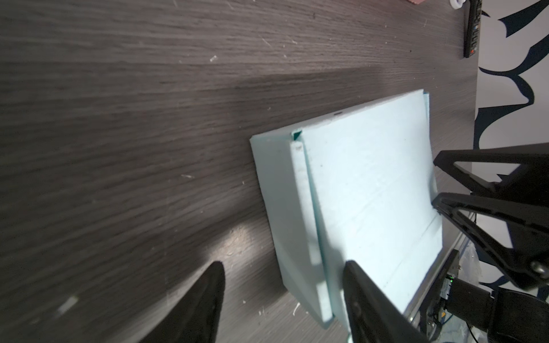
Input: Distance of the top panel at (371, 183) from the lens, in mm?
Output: 110 mm
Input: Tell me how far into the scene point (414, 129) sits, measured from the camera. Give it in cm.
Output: 14.0 cm
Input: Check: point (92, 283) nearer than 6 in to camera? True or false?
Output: True
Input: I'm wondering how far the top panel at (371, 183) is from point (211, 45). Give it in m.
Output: 0.110 m
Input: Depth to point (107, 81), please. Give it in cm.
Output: 7.5 cm
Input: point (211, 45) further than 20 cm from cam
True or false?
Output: False
